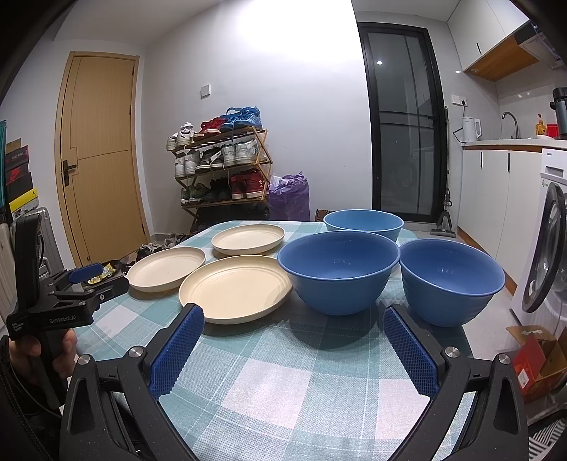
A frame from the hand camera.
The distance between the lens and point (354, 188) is 1.31 metres.
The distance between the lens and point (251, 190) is 1.24 metres.
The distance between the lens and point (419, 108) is 1.45 metres.
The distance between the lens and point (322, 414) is 0.16 metres.
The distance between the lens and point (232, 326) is 0.28 metres.
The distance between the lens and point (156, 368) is 0.06 metres.
